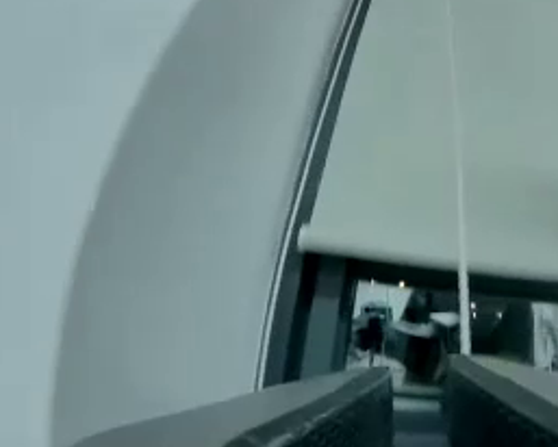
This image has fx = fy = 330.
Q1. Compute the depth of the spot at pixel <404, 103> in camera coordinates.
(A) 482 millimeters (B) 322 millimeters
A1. (B) 322 millimeters

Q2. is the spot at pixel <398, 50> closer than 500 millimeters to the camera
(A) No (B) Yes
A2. (B) Yes

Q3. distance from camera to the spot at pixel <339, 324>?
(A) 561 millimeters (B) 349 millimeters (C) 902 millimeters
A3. (B) 349 millimeters

